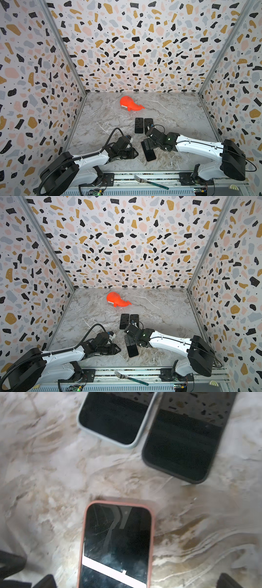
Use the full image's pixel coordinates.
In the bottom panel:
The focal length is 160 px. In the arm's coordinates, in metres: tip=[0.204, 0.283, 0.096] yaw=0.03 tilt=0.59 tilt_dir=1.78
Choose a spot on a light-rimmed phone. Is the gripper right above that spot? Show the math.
Light-rimmed phone: pixel (116, 392)
Going straight down, the gripper lands at: (144, 550)
Gap right in the picture ≈ -0.028 m
Gap up in the picture ≈ 0.160 m
Picture right, in the arm's axes = (cos(yaw), sin(yaw)) = (cos(0.03), sin(0.03)) = (1.000, 0.030)
Picture up, in the arm's axes = (-sin(yaw), cos(yaw)) = (-0.030, 1.000)
Move = gap right * picture right + gap up * picture up = -0.028 * (1.000, 0.030) + 0.160 * (-0.030, 1.000) = (-0.033, 0.159) m
New position = tip + move = (0.204, 0.283) + (-0.033, 0.159) = (0.171, 0.442) m
Length of the move = sqrt((-0.033)^2 + 0.159^2) = 0.162 m
Lined up (within 0.02 m)? 0.162 >= 0.02, so no
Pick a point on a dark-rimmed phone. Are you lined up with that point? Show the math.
Dark-rimmed phone: pixel (192, 412)
Going straight down, the gripper lands at: (144, 550)
Gap right in the picture ≈ 0.053 m
Gap up in the picture ≈ 0.133 m
Picture right, in the arm's axes = (cos(yaw), sin(yaw)) = (cos(0.03), sin(0.03)) = (1.000, 0.030)
Picture up, in the arm's axes = (-sin(yaw), cos(yaw)) = (-0.030, 1.000)
Move = gap right * picture right + gap up * picture up = 0.053 * (1.000, 0.030) + 0.133 * (-0.030, 1.000) = (0.049, 0.135) m
New position = tip + move = (0.204, 0.283) + (0.049, 0.135) = (0.253, 0.418) m
Length of the move = sqrt(0.049^2 + 0.135^2) = 0.144 m
Lined up (within 0.02 m)? 0.144 >= 0.02, so no
